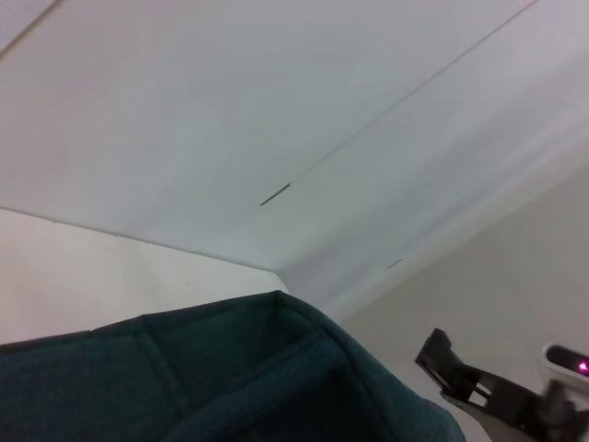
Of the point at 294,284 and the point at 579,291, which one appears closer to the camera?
the point at 294,284

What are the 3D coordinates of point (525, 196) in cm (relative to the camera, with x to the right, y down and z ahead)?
(56.7, -6.4, 135.6)

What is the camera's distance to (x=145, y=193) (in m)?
0.503

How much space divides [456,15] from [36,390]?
1.478 feet

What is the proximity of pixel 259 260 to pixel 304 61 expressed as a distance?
1.330ft

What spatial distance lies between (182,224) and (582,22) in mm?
518

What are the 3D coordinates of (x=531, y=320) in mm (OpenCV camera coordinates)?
(597, 240, 1392)

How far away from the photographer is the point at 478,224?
1364 mm

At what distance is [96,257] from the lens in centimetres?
49.0

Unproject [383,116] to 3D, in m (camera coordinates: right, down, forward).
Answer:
(0.103, -0.116, 0.610)

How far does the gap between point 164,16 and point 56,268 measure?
211 mm

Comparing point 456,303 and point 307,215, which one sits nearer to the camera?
point 307,215

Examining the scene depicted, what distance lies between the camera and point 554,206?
1405 mm

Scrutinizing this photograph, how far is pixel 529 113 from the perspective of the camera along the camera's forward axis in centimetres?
84.9

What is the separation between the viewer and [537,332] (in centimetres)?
138.6

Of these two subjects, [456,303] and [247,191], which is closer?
[247,191]

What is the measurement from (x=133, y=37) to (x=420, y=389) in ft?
4.272

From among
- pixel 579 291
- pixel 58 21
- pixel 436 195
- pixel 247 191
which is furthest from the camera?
pixel 579 291

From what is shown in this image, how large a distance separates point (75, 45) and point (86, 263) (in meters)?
0.203

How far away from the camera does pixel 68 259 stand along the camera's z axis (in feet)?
1.491

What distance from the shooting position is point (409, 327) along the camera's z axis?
1478 millimetres

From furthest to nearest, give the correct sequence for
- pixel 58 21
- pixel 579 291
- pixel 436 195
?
pixel 579 291 → pixel 436 195 → pixel 58 21

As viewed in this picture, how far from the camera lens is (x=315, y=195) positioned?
2.313ft
